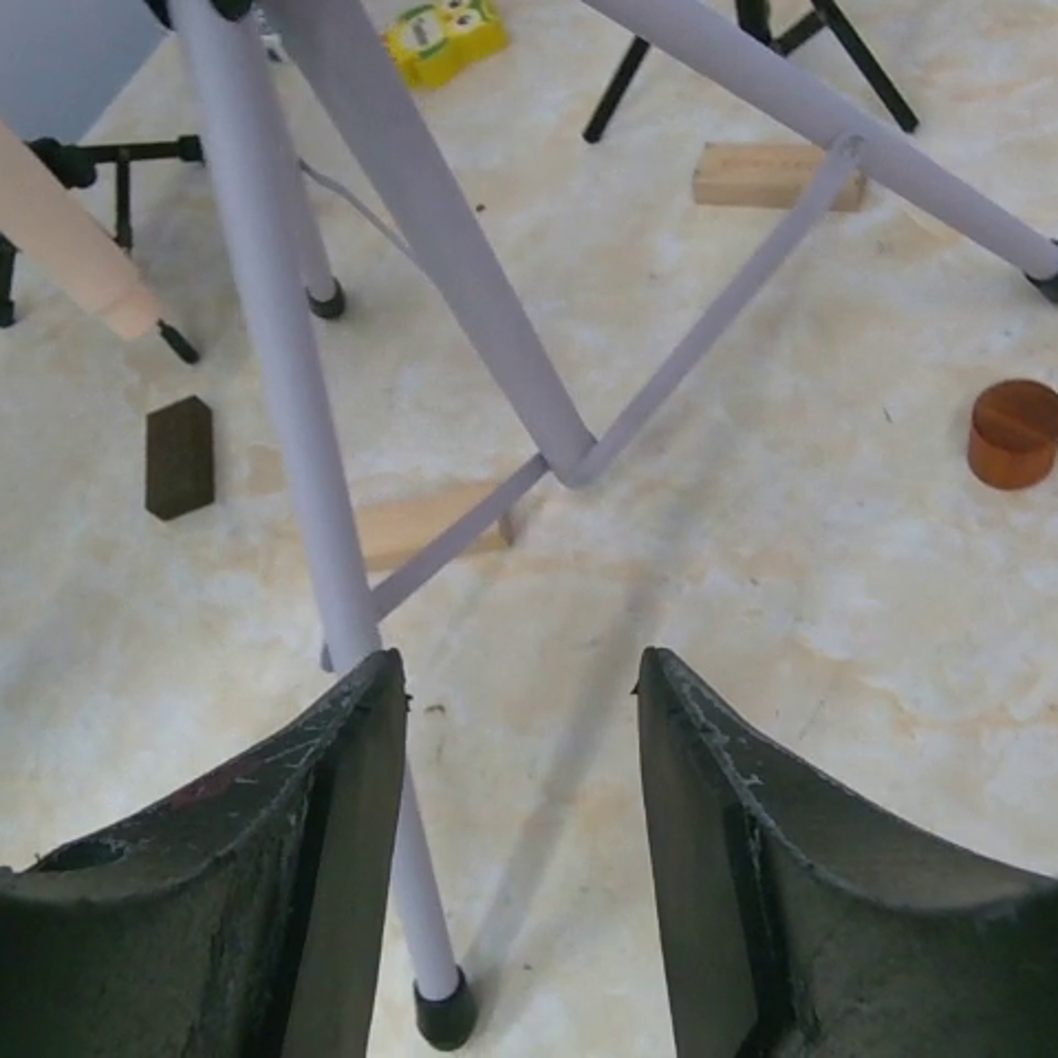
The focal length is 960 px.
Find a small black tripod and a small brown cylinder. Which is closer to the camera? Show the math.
Small black tripod: pixel (159, 153), depth ≈ 55.8 cm
Small brown cylinder: pixel (1017, 419), depth ≈ 32.0 cm
Comparison: 32.0 < 55.8
Closer: small brown cylinder
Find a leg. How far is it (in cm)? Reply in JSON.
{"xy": [252, 159], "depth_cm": 17.9}
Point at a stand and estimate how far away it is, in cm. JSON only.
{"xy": [336, 49], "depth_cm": 20.6}
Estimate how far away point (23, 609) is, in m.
0.472
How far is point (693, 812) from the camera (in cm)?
9.8
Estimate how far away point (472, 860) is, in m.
0.344
